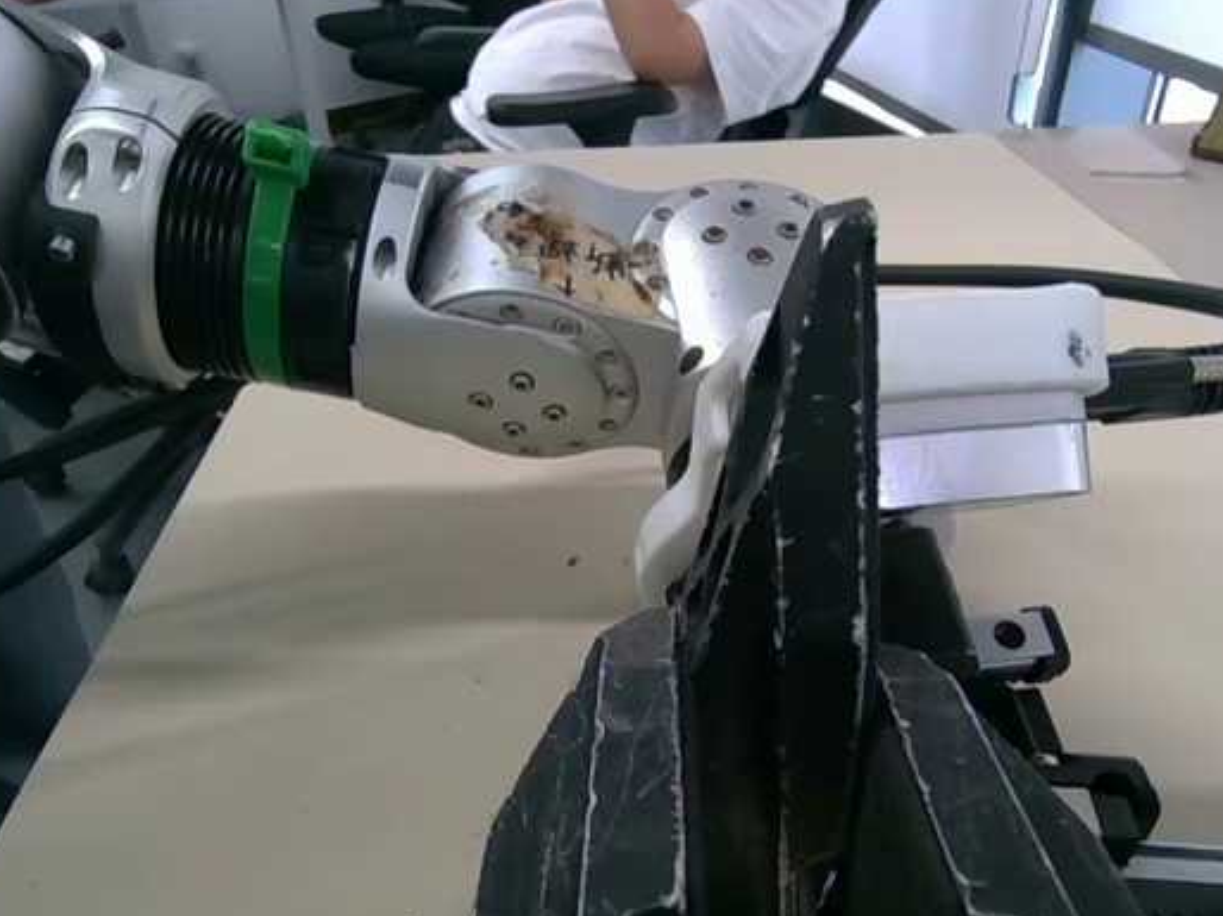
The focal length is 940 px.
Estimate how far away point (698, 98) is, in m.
1.165
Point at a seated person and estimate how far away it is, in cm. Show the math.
Position in the image: (691, 46)
Edge pixels: (475, 64), (822, 56)
Apparent span = sqrt((822 - 475)^2 + (64 - 56)^2) = 347 px
True span: about 45.0 cm
Distance = focal length * true span / apparent span = 940 * 45.0 / 347 = 121.9 cm
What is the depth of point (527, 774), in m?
0.070
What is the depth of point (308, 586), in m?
0.255
